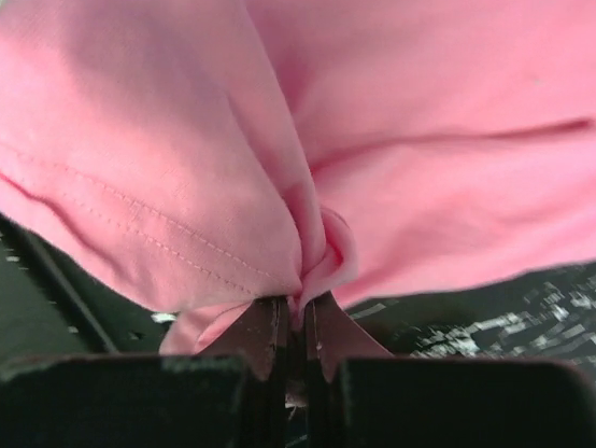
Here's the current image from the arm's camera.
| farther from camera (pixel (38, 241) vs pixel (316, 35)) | pixel (38, 241) |
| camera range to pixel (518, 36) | 7.1 inches |
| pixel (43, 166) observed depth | 4.5 inches |
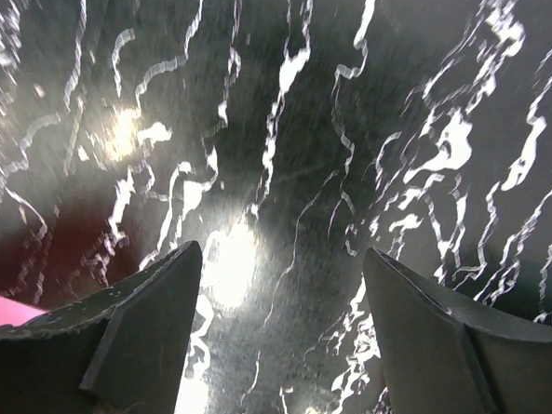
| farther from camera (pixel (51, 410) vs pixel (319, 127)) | pixel (319, 127) |
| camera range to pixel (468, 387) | 2.5 inches |
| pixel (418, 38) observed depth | 9.4 inches |
